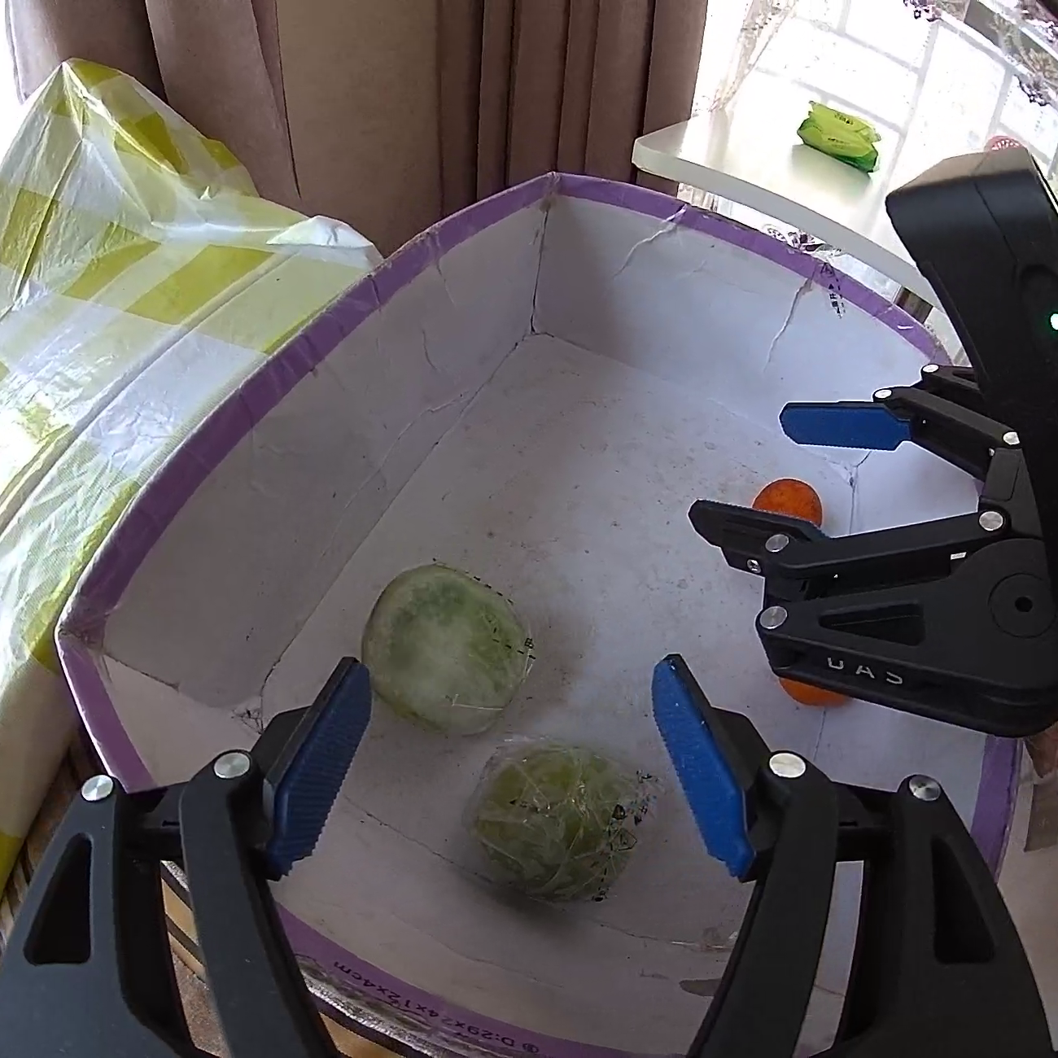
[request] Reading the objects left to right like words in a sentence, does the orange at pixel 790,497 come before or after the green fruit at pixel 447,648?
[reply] After.
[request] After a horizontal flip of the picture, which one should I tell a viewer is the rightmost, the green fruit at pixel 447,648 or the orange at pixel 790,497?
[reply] The green fruit.
